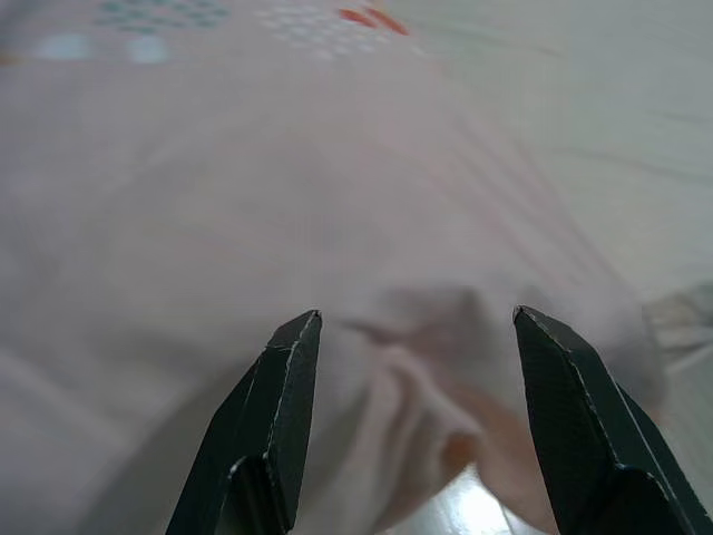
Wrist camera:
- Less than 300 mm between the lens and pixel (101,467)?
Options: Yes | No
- Yes
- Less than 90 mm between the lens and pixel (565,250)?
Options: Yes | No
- No
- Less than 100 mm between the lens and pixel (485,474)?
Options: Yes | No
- No
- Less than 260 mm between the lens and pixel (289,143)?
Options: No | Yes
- Yes
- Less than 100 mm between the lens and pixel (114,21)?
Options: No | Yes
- No
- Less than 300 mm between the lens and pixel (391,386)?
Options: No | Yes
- Yes
